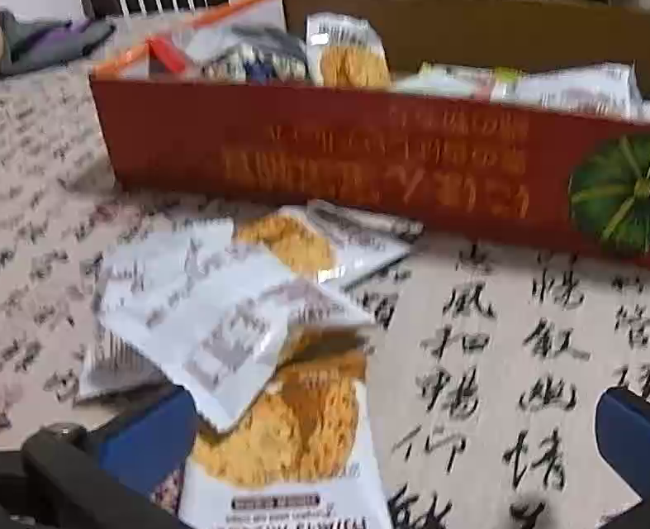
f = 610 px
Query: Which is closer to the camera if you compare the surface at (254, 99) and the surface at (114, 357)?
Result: the surface at (114, 357)
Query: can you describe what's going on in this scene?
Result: a few packaged snacks are piled on a cloth-covered surface, in front of an open red box holding more packets. dark gripper fingers with blue pads show at the bottom corners, and some grey and purple fabric sits in the top left.
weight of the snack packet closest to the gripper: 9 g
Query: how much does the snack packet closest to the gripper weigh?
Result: 9 g
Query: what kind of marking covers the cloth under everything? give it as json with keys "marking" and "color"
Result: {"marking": "calligraphy-style characters", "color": "black"}
